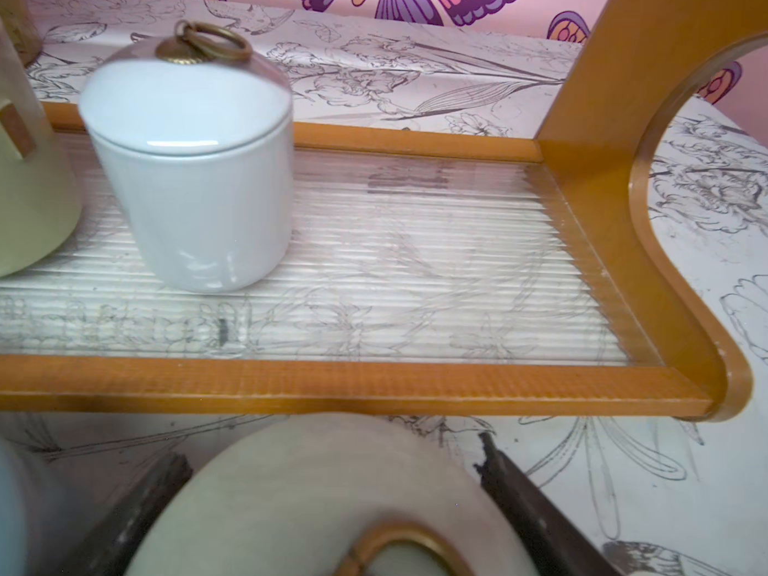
<question>State the lateral offset of the white canister at x=184, y=103 with respect to the gripper tips. Give it in cm. Digits only. Count right as positive.</question>
<answer>-5</answer>
<question>The white canister at x=184, y=103 - up or down from the gripper's centerline in the wrist image?</question>
<answer>up</answer>
<question>How far ahead of your fingertips is the white canister at x=184, y=103, counting only the way the gripper faces, in cm? Digits only.</question>
<answer>7</answer>
